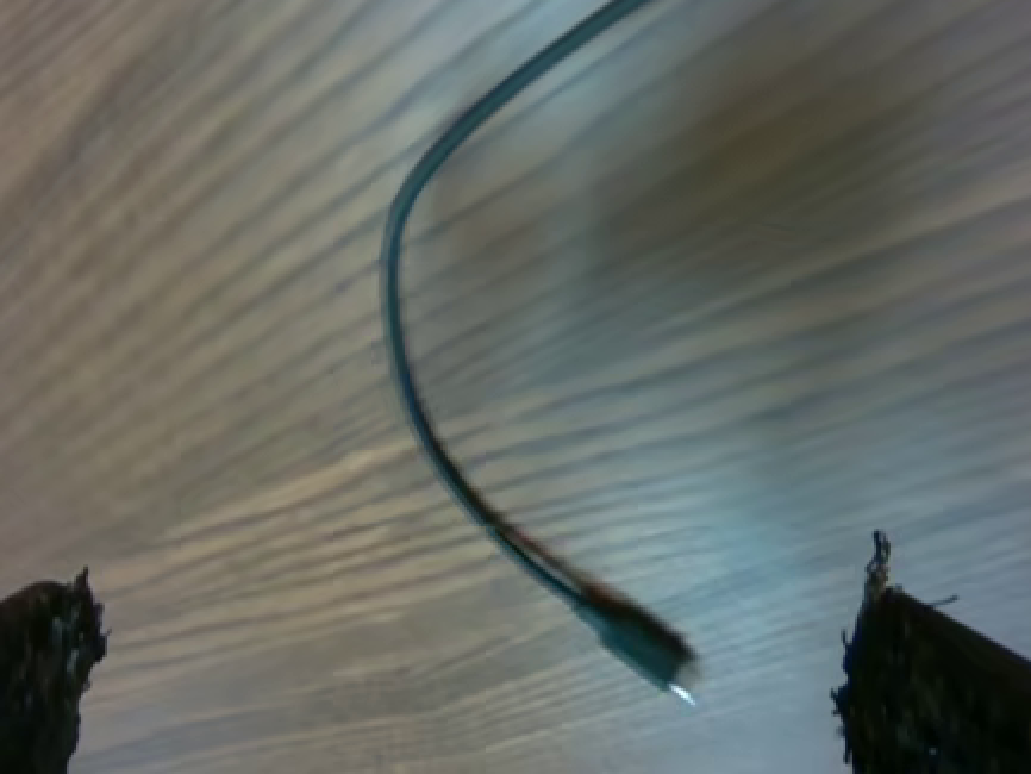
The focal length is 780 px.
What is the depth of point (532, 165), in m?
0.178
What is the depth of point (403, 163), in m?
0.185
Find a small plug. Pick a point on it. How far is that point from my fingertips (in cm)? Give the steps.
Where the fingertips would meet: pixel (477, 626), depth ≈ 9.5 cm
Small plug: pixel (636, 634), depth ≈ 22.0 cm
Forward = object depth − fingertip depth = 22.0 − 9.5 = 12.5 cm
Right of the fingertips ≈ 4.5 cm
Down from the fingertips ≈ 4.9 cm
Total distance = √(forward² + right² + down²) = √(12.5² + 4.5² + 4.9²) = 14.2 cm
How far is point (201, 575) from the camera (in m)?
0.253
